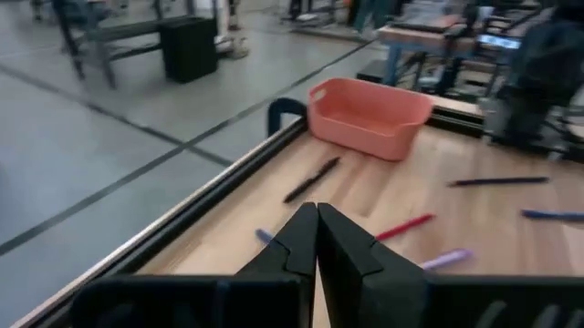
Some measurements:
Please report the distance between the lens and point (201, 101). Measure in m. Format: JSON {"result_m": 2.77}
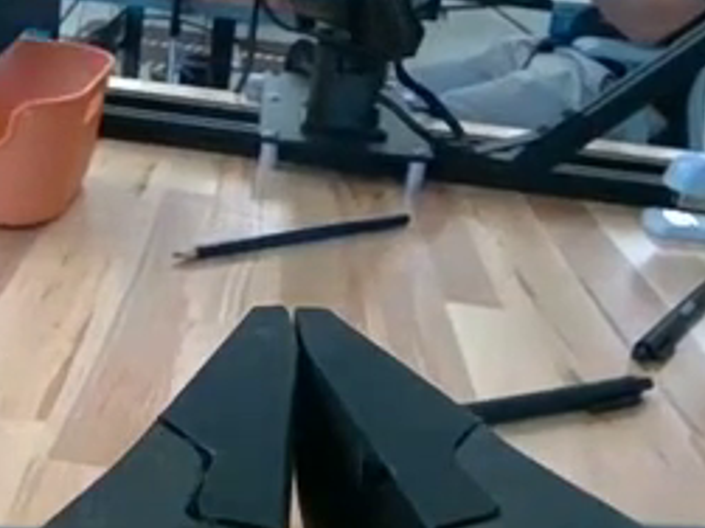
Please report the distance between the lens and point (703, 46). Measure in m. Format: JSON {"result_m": 0.66}
